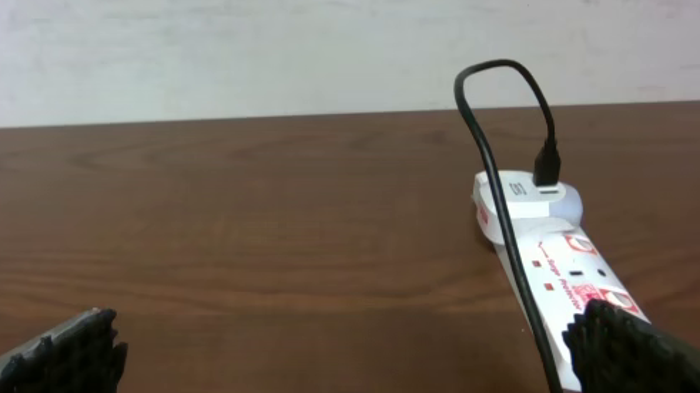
Operator: Tell me the distance between pixel 76,190 and the socket @ 553,264.
Robot: roughly 0.461 m
Operator: Estimate depth: the socket @ 553,264.
Robot: roughly 0.315 m
Operator: Based on this photo, what's the distance between pixel 364,388 and pixel 84,70?
Robot: roughly 0.548 m
Operator: Tell me: pixel 622,248 or pixel 451,345, which is nearer the camera?
Robot: pixel 451,345
